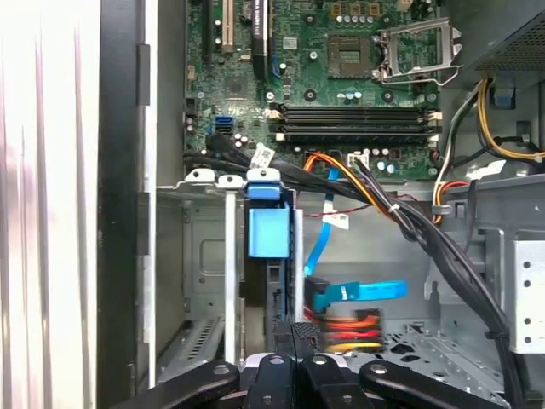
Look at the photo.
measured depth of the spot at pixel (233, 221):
185 millimeters
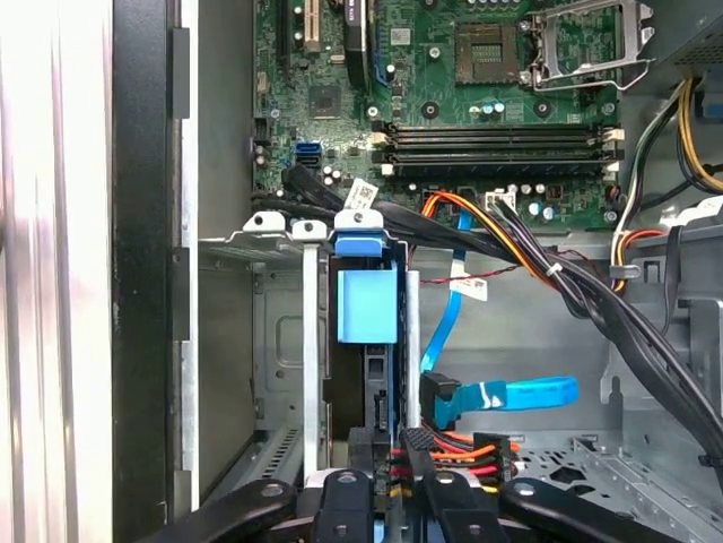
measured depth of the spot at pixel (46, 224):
331 millimeters
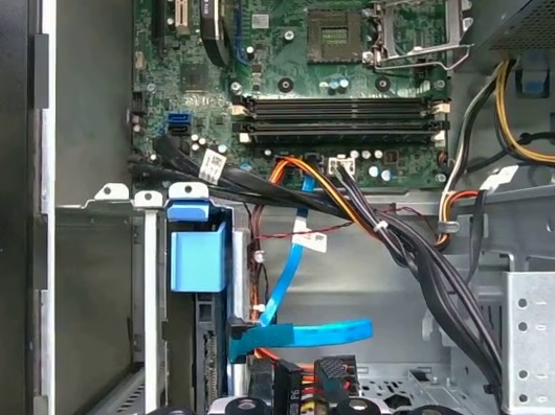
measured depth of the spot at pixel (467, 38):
299 millimeters
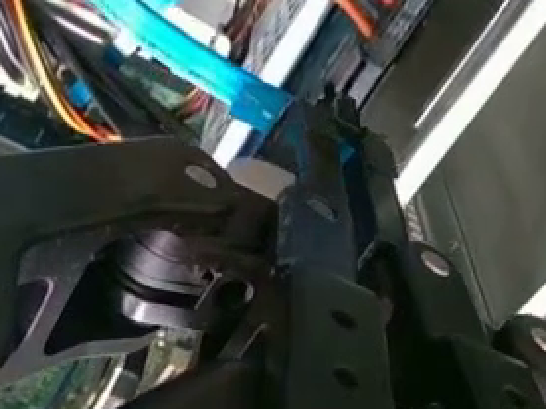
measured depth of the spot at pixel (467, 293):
120 millimeters
